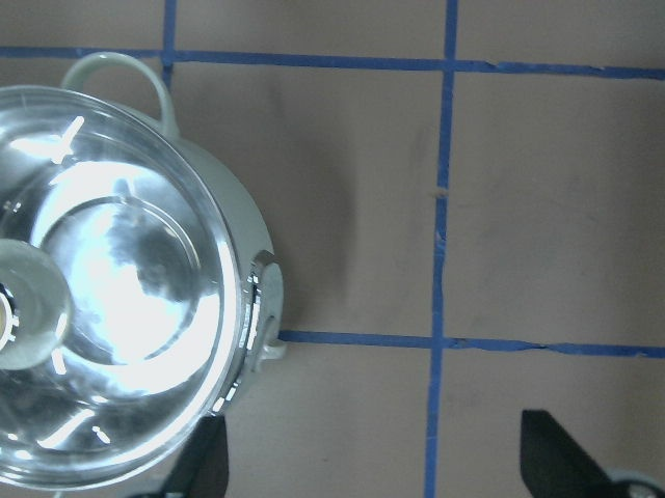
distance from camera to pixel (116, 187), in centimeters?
Around 36.4 centimeters

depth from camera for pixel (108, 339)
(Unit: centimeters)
Around 38.1 centimeters

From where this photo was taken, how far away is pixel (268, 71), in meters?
Around 0.415 meters

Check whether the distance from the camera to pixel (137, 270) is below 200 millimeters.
Nope

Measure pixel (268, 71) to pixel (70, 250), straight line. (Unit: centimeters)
Around 21.9 centimeters

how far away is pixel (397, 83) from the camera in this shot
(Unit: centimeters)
Around 41.3 centimeters

